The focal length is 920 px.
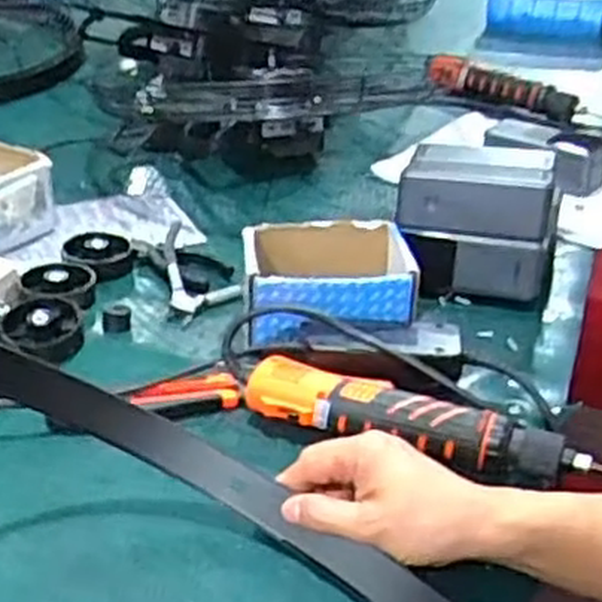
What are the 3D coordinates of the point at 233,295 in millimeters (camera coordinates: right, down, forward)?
(-61, -4, 818)

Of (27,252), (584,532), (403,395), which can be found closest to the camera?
(584,532)

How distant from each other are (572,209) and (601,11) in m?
0.573

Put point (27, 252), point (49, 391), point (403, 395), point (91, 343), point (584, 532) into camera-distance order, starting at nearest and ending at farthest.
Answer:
1. point (584, 532)
2. point (49, 391)
3. point (403, 395)
4. point (91, 343)
5. point (27, 252)

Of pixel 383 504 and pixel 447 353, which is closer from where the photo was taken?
pixel 383 504

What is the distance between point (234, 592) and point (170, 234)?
1.456 ft

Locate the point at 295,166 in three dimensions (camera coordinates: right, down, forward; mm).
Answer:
(-8, -151, 1070)

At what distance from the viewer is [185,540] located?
58.2 cm

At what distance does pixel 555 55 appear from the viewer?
1.394 meters

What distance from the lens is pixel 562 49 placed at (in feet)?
4.622

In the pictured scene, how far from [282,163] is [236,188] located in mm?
66

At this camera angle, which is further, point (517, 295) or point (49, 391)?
point (517, 295)

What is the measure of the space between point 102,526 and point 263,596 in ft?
0.406

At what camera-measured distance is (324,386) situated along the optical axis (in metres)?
0.655

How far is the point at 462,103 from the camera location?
3.879ft

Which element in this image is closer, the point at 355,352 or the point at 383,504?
the point at 383,504

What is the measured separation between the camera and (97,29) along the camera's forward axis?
1370 millimetres

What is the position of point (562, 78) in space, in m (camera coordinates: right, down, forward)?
(0.361, -0.305, 1.351)

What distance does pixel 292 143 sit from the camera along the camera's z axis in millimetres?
1069

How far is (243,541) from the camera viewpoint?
575 mm

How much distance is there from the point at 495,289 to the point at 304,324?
0.188 meters

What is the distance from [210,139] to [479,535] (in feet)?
2.178

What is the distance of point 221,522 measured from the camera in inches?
23.25
